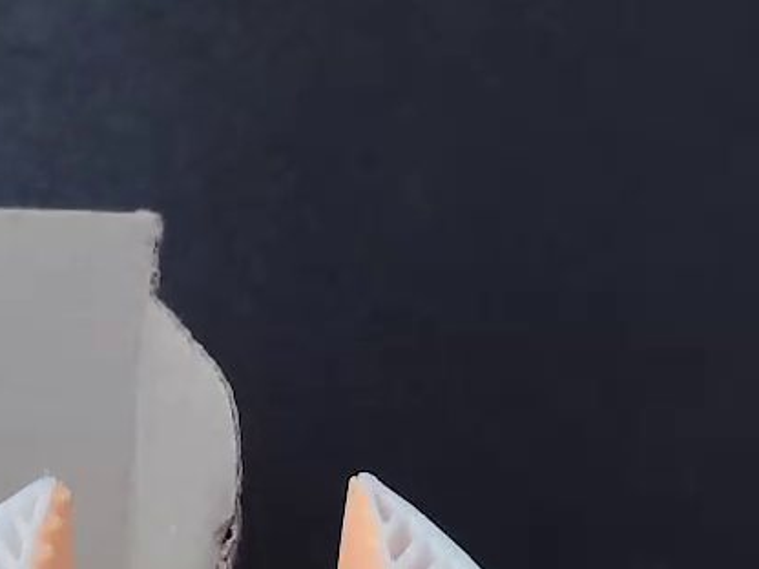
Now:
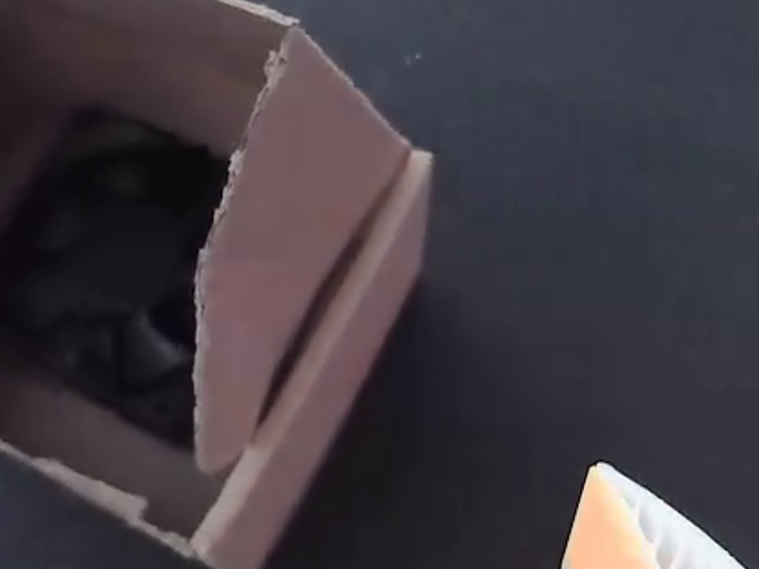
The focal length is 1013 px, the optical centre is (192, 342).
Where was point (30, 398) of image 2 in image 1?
out of view
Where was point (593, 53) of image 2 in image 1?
[450, 415]
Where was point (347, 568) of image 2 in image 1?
out of view
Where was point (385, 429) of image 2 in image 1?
out of view
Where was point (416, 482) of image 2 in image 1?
out of view
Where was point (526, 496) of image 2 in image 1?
out of view
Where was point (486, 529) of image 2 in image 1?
out of view
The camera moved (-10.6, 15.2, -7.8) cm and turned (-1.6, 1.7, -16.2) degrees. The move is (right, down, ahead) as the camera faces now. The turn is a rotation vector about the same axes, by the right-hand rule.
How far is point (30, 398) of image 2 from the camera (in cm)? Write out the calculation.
In image 1: out of view, so can't triangulate
Depth by eye: about 35.9 cm
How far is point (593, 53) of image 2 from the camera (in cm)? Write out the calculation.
In image 1: (450, 415)
Lens distortion: too large to triangulate
Depth by eye: about 36.9 cm
